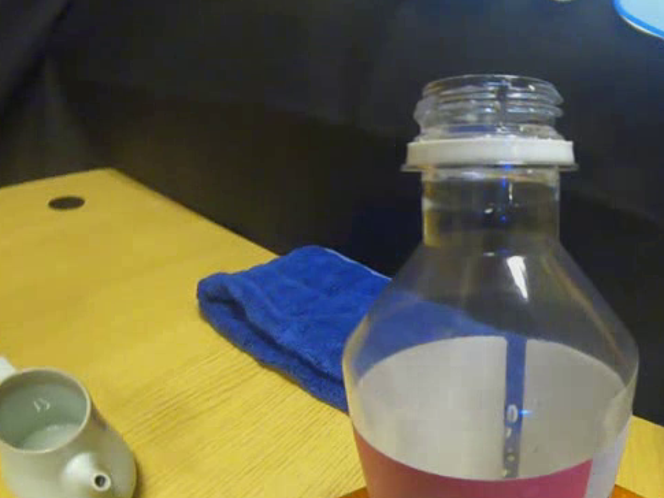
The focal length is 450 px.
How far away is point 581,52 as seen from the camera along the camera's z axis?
0.904 ft

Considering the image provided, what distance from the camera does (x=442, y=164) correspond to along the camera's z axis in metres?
0.08

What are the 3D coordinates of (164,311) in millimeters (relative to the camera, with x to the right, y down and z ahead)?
(-152, 55, 366)

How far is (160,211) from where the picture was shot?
1.920 feet

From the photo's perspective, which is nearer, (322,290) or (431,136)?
(431,136)

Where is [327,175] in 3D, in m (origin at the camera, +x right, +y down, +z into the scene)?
(-0.007, -0.082, 0.433)

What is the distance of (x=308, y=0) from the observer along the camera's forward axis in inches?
15.69

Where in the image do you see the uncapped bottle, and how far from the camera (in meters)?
[489, 397], 0.068 meters

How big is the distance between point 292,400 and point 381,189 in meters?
0.23

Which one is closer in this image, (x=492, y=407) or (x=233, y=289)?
(x=492, y=407)

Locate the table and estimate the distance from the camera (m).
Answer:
[155, 342], 0.321 m

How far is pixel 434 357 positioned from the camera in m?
0.07

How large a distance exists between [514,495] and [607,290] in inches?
12.49

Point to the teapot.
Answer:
(52,445)

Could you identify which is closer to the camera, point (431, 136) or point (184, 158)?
point (431, 136)

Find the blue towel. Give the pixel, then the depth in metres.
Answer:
[290, 311], 0.341 metres

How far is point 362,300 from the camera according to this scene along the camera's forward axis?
0.38 m

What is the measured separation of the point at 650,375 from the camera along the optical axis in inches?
11.87

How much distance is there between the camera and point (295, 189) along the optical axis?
1.517ft

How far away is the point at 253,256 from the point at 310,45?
0.870ft

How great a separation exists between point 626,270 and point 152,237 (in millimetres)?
507
